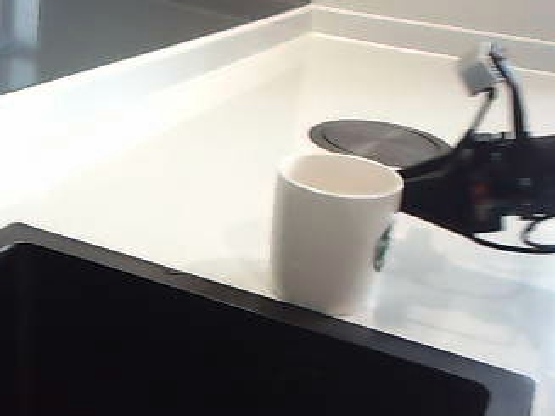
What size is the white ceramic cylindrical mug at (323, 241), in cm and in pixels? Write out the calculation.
True span ≈ 11.4 cm
Opposite edges: (305, 305), (348, 154)
Apparent span = √((348 - 305)² + (305 - 154)²) = 157 px
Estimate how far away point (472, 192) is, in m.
0.549
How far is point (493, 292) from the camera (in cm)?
58.4
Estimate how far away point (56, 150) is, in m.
0.778
